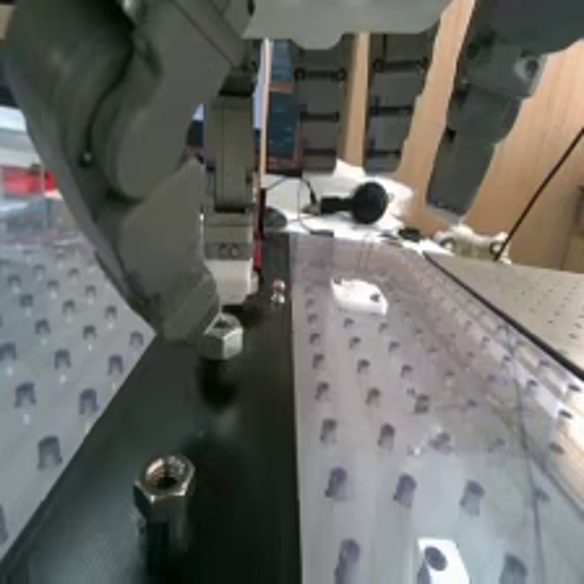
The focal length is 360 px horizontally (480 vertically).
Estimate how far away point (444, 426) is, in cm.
15.6
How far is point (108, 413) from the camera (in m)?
0.124
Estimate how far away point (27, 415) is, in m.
0.130
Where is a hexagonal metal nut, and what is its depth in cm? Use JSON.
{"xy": [162, 488], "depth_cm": 8.9}
